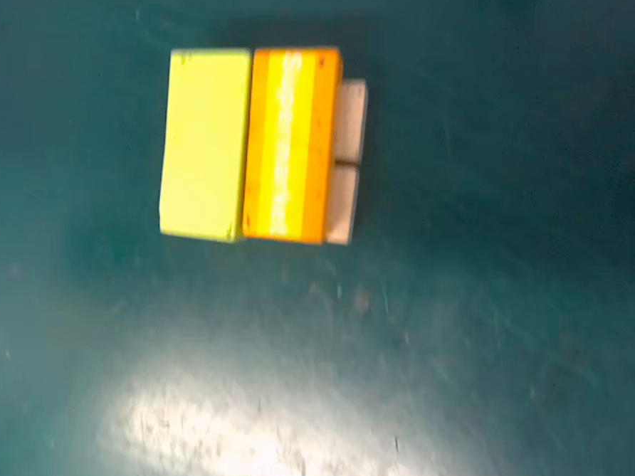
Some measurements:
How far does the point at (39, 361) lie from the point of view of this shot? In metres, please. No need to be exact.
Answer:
0.21 metres
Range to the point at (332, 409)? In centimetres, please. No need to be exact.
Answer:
19 centimetres
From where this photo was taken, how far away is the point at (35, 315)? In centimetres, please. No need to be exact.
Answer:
21 centimetres
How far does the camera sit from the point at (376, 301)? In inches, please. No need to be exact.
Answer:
7 inches
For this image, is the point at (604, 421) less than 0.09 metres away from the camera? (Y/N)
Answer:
N
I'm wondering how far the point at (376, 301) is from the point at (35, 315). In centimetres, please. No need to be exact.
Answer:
16 centimetres
